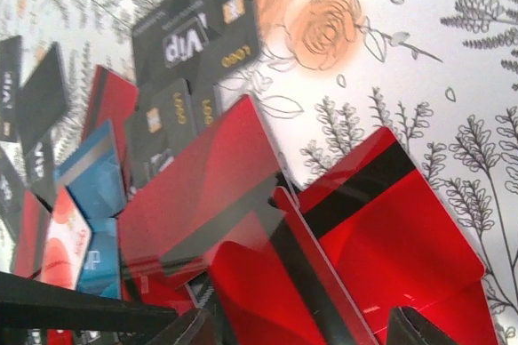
### Would a move to the left bring the gripper in line with the small black card at (6, 188)?
yep

### Estimate how much forward motion is left before the fingertips come level with the small black card at (6, 188). Roughly is fine. Answer in a sentence.
In the gripper's forward direction, the gap from the tips to the small black card at (6, 188) measures 21 centimeters.

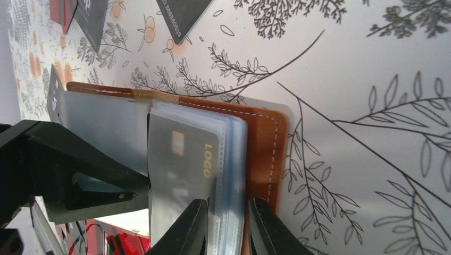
### Would a move to the left bring the gripper in line with the brown card holder at (267, 121)?
nope

### Estimate how much forward motion is left before the fingertips come level with the brown card holder at (267, 121). Roughly is fine. Answer in a sentence.
In the gripper's forward direction, the gap from the tips to the brown card holder at (267, 121) measures 1 centimeter.

